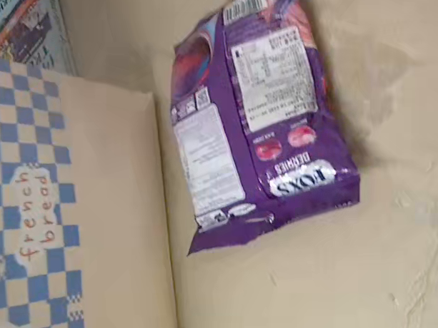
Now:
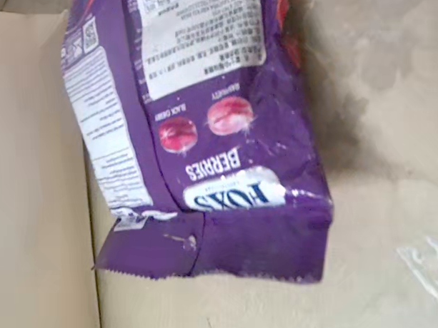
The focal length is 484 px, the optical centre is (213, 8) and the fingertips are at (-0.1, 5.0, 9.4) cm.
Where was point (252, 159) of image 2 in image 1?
[317, 156]
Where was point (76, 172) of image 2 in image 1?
[160, 201]
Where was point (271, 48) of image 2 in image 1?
[320, 103]
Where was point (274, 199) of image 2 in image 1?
[328, 177]
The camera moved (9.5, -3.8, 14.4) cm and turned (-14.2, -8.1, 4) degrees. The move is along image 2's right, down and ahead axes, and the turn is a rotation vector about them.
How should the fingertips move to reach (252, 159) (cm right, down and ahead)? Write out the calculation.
In image 1: (317, 156)
Lens distortion: small
With the camera's turn undone = (317, 156) rotated by (14.2, 8.1, -4) degrees = (392, 25)
Shift in x = 392 − 252 = 140 px
Pixels from centre = 392 − 213 = 179 px
Depth = (focal length × move right − pixels from centre × move ahead) / shift = (484 × 9.5 − 179 × 14.4) / 140 = (4598 − 2577.6) / 140 = 2020.4 / 140 = 14.4 cm
Right of the camera ≈ 1.2 cm
Down from the camera ≈ 4.2 cm
From the fingertips = (right, down, depth) − fingertips = (1.2, 4.2, 14.4) − (-0.1, 5.0, 9.4) = (1.3, -0.8, 5.0) cm
Is that point where the fingertips would close? no
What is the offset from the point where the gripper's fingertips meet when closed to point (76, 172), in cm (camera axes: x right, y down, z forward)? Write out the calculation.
In image 1: (160, 201)
Lens distortion: small
With the camera's turn undone = (160, 201) rotated by (14.2, 8.1, -4) degrees = (239, 72)
Shift in x = 239 − 76 = 163 px
Pixels from centre = 239 − 213 = 26 px
Depth = (focal length × move right − pixels from centre × move ahead) / shift = (484 × 9.5 − 26 × 14.4) / 163 = (4598 − 374.4) / 163 = 4223.6 / 163 = 25.9 cm
Right of the camera ≈ -7.4 cm
Down from the camera ≈ 8.3 cm
From the fingertips = (right, down, depth) − fingertips = (-7.4, 8.3, 25.9) − (-0.1, 5.0, 9.4) = (-7.3, 3.3, 16.5) cm
Is that point where the fingertips would close? no
